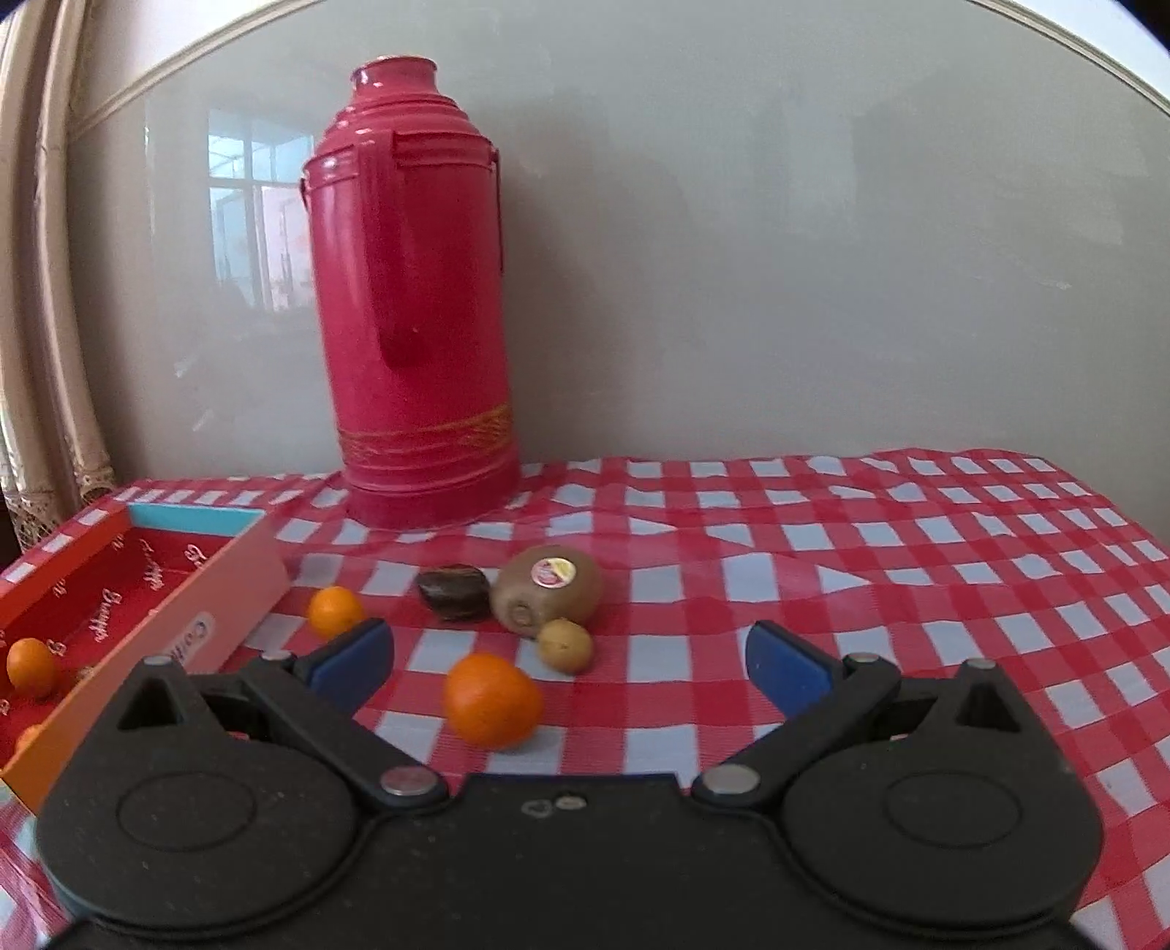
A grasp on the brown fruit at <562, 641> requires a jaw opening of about 27 mm.
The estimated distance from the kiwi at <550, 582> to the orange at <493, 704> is 77 mm.
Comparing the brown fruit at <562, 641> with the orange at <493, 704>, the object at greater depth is the brown fruit.
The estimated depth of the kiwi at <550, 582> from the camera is 260 mm.
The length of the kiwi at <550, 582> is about 57 mm.
